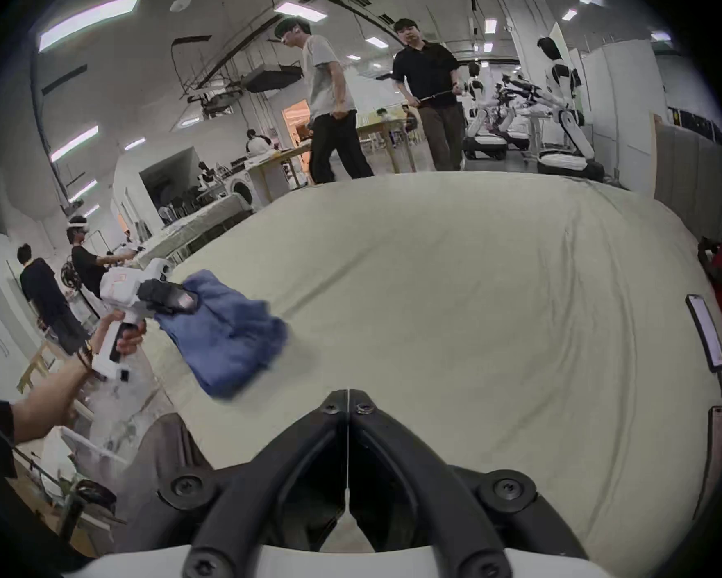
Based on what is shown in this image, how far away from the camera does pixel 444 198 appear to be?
2.003 ft

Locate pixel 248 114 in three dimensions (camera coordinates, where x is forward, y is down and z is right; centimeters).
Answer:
(556.5, -570.2, -355.1)

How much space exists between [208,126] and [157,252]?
6.877m

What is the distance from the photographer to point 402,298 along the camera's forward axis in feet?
1.064

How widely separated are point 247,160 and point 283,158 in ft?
2.087

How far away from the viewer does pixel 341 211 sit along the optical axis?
0.726m

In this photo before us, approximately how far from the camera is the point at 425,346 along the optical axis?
0.250 meters

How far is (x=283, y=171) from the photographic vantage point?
8.799ft

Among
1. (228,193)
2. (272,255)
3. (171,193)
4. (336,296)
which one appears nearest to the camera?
(336,296)

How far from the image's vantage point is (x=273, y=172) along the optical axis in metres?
2.505

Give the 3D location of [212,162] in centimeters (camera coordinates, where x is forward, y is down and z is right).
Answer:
(539.3, -386.3, -441.6)

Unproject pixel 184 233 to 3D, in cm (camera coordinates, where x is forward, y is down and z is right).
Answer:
(144.3, -45.0, -137.4)

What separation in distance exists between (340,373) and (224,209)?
81.96 inches

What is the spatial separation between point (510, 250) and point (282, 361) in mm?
402

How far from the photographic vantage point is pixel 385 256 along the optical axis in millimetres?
426

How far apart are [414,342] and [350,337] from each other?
0.259 ft

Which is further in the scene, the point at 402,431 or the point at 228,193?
the point at 228,193

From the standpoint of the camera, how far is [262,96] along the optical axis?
5.468 meters

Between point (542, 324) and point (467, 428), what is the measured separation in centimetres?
15.9

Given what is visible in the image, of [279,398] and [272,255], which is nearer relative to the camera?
[279,398]

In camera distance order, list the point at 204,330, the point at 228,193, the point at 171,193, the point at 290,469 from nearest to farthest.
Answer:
the point at 290,469 < the point at 204,330 < the point at 228,193 < the point at 171,193

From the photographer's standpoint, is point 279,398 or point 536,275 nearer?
point 279,398

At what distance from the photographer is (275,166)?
8.278ft
